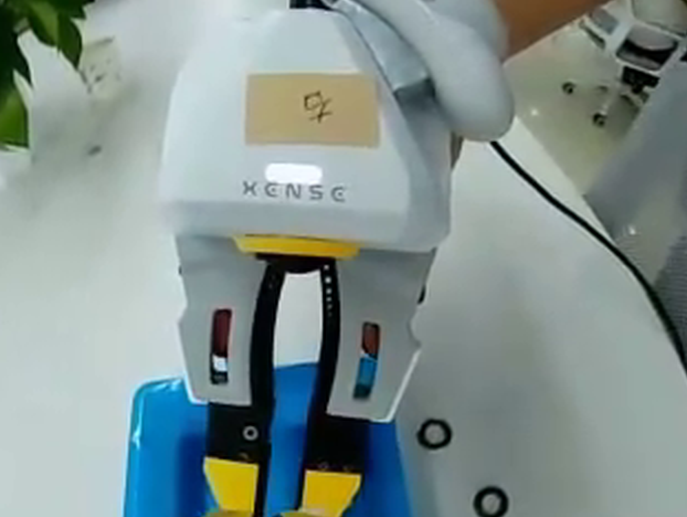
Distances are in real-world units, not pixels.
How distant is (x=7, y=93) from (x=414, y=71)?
43.3cm

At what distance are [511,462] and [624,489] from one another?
2.98 inches

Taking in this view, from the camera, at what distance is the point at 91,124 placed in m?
0.530

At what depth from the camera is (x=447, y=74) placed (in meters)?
0.087

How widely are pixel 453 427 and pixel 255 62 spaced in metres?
0.220

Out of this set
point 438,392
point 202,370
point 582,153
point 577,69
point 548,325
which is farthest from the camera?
point 577,69

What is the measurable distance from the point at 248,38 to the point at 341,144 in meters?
0.031

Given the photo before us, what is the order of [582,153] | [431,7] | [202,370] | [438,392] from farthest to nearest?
[582,153]
[438,392]
[202,370]
[431,7]

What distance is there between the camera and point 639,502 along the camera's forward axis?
0.662 feet

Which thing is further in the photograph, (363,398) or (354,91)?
(363,398)

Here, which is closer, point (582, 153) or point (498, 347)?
point (498, 347)

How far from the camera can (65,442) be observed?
23.3 centimetres

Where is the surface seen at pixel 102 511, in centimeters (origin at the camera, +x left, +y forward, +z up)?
(12.9, 20.4, -13.9)

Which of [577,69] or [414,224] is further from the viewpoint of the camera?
[577,69]

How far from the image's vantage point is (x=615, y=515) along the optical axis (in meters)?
0.199

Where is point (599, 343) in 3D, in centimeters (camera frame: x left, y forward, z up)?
(-17.6, 27.9, -5.2)

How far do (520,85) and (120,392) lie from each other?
2450mm

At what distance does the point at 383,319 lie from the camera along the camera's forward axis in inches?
6.05

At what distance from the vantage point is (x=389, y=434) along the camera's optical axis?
0.193 m

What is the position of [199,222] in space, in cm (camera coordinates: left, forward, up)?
(2.8, 9.0, 0.8)

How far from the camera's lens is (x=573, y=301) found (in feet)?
0.999

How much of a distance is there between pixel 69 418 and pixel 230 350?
0.175m

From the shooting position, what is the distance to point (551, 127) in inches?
75.25
